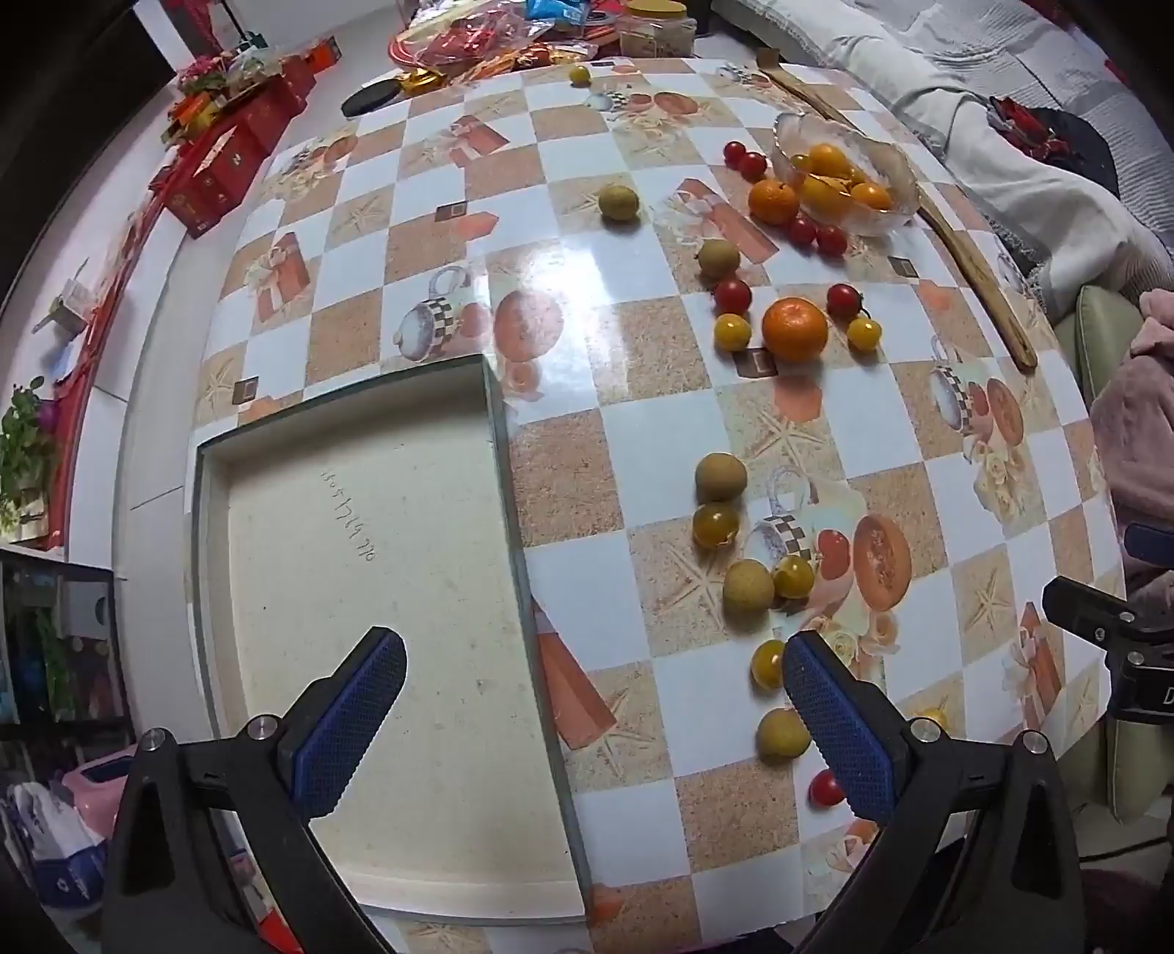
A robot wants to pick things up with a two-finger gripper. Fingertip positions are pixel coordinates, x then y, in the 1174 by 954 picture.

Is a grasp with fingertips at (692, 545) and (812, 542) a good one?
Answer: No

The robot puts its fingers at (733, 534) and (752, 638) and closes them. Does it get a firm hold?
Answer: No

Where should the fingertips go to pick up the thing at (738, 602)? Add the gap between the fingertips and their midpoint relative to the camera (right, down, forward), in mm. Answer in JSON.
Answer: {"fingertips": [[699, 589], [784, 584]], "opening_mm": 45, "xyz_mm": [75, 42, 212]}

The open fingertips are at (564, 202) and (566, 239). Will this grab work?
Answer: No

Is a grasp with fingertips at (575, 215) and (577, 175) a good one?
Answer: No

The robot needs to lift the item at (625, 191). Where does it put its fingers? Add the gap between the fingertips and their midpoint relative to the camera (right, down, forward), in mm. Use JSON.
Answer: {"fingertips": [[590, 215], [647, 207]], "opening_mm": 41, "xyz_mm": [19, -199, 265]}

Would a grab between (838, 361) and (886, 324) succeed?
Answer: Yes

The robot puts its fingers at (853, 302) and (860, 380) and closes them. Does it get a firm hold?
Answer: No

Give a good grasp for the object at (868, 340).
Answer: [[836, 329], [882, 346]]

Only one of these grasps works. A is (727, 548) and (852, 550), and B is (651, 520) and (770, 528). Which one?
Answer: B

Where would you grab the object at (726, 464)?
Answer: [[671, 498], [761, 508]]

